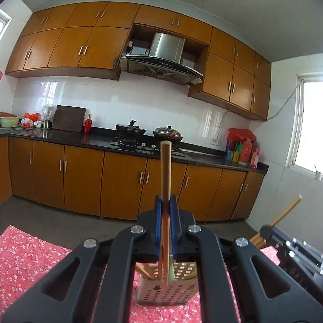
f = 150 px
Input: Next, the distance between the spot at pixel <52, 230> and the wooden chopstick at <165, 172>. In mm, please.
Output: Best guess: 1465 mm.
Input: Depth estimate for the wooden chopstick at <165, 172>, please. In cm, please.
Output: 10.1 cm or so.
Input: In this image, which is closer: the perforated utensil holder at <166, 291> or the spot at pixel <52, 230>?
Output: Looks like the perforated utensil holder at <166, 291>.
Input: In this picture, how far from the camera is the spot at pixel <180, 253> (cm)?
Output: The depth is 6.6 cm.
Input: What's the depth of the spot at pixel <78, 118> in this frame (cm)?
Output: 155.6 cm.
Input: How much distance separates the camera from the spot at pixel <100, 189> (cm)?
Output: Looks like 131.0 cm.
